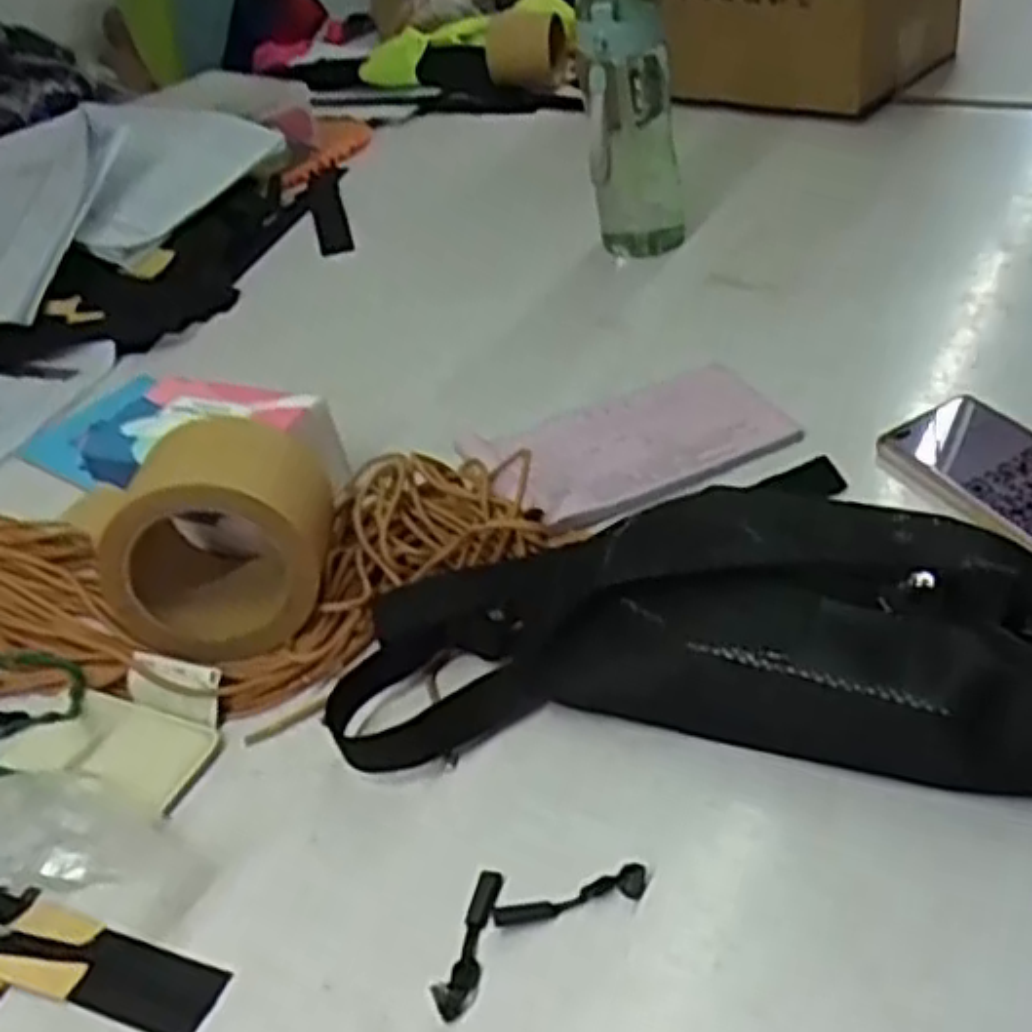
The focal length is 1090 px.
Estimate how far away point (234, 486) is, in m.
0.525
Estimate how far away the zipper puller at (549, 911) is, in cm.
44.7
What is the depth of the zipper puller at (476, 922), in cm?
43.6
